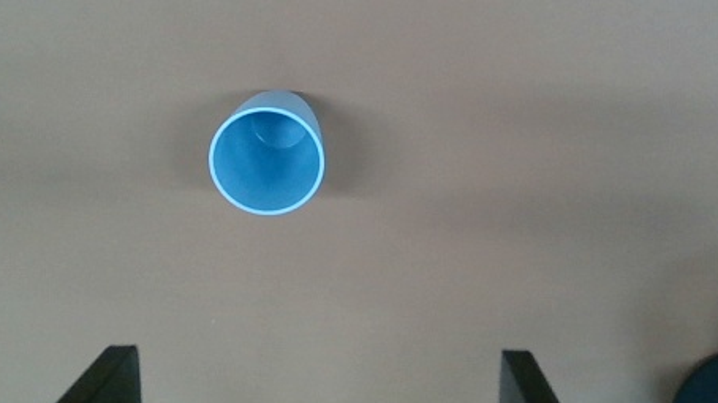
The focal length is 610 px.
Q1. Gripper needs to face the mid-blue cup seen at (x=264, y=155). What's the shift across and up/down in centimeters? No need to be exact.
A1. left: 7 / up: 1

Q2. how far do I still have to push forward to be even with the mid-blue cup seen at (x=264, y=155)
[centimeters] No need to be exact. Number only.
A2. 34

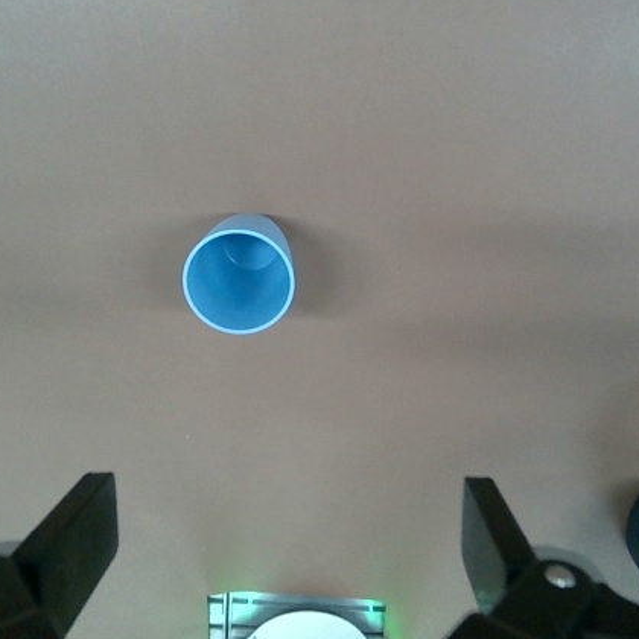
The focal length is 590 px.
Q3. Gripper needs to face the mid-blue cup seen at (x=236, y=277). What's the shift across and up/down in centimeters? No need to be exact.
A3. left: 7 / up: 2

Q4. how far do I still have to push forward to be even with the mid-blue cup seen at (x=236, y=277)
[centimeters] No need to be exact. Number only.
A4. 34

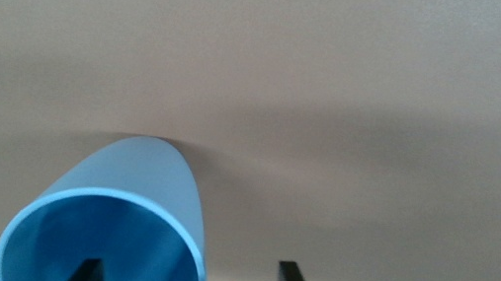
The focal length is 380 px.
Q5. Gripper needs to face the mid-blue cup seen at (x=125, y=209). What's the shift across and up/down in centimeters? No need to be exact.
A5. left: 5 / up: 1

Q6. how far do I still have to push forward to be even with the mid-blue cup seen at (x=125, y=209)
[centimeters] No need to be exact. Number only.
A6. 8

